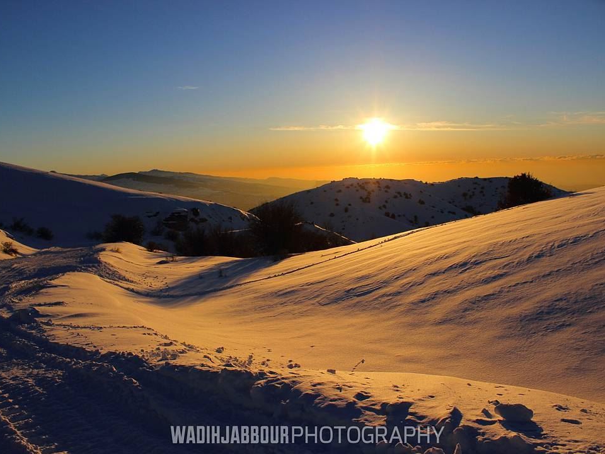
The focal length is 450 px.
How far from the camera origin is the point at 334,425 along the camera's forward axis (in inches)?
121

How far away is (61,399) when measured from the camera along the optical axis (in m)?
3.80

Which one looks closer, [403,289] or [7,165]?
[403,289]

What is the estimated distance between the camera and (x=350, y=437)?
292cm

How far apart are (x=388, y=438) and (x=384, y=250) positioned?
28.8 ft

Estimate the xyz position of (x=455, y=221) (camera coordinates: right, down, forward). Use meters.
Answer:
(4.94, -0.17, 14.64)

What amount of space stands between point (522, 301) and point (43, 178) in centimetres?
5107

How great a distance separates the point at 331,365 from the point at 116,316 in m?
4.07

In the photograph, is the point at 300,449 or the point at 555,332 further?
the point at 555,332

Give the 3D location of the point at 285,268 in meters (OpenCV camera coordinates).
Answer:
(-0.51, 1.21, 13.12)

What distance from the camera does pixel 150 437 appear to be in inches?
126

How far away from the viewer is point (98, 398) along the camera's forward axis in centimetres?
378

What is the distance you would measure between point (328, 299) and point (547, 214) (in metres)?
4.90

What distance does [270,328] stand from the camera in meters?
7.06

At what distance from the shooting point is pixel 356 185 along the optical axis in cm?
4819

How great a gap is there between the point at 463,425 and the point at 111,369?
125 inches

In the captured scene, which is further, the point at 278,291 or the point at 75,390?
the point at 278,291

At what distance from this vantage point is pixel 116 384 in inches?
155

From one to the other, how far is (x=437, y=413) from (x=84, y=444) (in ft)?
8.06

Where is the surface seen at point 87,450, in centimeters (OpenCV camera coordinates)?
(-147, 153, 303)

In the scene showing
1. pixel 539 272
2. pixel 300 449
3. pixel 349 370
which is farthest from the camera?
pixel 539 272

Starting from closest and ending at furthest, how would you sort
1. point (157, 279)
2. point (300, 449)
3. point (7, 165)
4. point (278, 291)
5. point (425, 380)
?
point (300, 449)
point (425, 380)
point (278, 291)
point (157, 279)
point (7, 165)

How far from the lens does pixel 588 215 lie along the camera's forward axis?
7.82 metres
